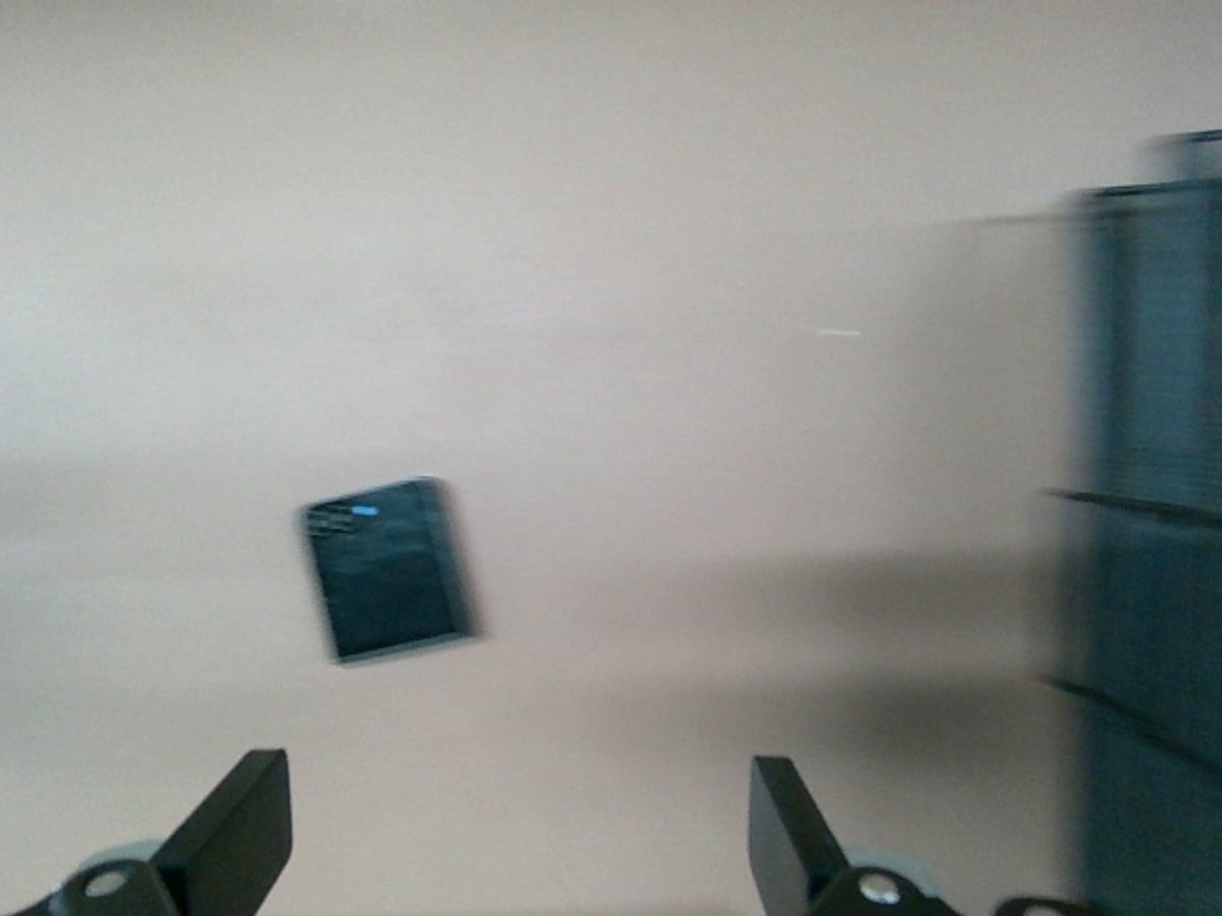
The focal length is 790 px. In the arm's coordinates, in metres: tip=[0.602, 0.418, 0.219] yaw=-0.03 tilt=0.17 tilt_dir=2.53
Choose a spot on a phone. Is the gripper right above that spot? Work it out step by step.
Phone: pixel (386, 566)
Where the gripper would land: (616, 598)
Error right in the image ≈ -0.118 m
Error up in the image ≈ 0.015 m
Image right, in the arm's axes = (cos(yaw), sin(yaw)) = (cos(-0.03), sin(-0.03)) = (1.000, -0.030)
Image up, in the arm's axes = (-sin(yaw), cos(yaw)) = (0.030, 1.000)
Move = error right × image right + error up × image up = -0.118 × (1.000, -0.030) + 0.015 × (0.030, 1.000) = (-0.118, 0.019) m
New position = tip + move = (0.602, 0.418) + (-0.118, 0.019) = (0.484, 0.437) m
Length of the move = √((-0.118)² + 0.019²) = 0.120 m
Lined up (within 0.02 m)? 0.120 ≥ 0.02, so no
